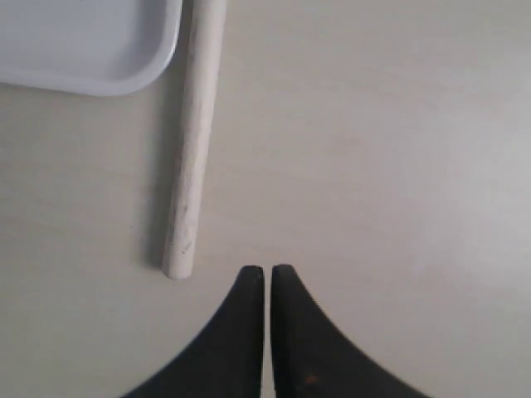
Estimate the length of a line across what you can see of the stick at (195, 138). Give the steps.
True span ≈ 1.2 cm
Edges: (183, 137), (208, 140)
Apparent span = √((208 - 183)² + (140 - 137)²) = 25 px
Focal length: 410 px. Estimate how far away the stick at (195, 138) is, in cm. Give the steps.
Depth = focal length × true span / apparent span = 410 × 1.2 / 25 = 19.7 cm
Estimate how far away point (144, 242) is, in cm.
20.6
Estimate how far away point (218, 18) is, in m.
0.19
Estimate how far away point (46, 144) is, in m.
0.19
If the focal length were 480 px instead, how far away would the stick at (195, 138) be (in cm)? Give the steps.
Depth = focal length × true span / apparent span = 480 × 1.2 / 25 = 23.0 cm
